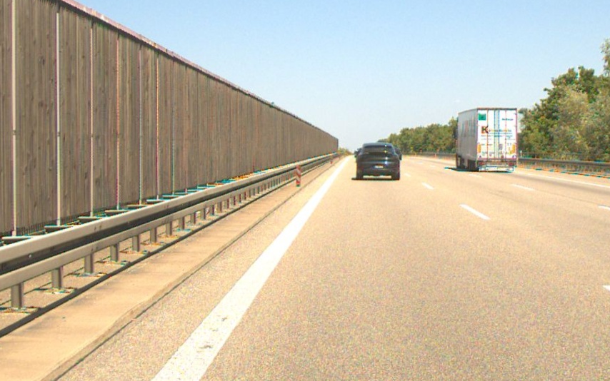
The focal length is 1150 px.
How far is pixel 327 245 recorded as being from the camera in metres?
18.4

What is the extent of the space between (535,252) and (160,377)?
34.0 ft

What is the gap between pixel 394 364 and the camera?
8318 mm

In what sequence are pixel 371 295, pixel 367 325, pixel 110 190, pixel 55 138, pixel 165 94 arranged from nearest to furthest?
pixel 367 325 < pixel 371 295 < pixel 55 138 < pixel 110 190 < pixel 165 94

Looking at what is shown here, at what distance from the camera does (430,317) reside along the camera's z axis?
34.4 feet

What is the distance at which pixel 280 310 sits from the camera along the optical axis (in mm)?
10967

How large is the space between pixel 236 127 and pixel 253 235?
747 inches

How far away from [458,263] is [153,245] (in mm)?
4357

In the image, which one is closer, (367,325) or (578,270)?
(367,325)

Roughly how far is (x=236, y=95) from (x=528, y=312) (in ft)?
93.7

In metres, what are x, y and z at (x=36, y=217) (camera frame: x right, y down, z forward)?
(-3.35, 0.31, 14.73)

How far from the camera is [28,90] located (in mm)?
14384

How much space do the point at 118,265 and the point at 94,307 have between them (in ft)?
11.3

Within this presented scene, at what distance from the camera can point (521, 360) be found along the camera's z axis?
8416 mm

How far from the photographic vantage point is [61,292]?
11.3m

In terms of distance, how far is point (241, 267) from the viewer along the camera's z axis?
14.8 metres

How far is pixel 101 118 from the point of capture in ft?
60.1

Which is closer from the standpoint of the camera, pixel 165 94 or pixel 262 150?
pixel 165 94

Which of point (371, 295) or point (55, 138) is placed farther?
point (55, 138)

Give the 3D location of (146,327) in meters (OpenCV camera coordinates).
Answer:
(-1.32, 1.09, 9.84)

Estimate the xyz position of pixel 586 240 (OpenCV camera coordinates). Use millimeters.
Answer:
(4850, 825, 19678)

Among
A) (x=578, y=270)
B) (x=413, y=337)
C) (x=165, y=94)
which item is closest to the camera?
(x=413, y=337)

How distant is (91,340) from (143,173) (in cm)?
1329
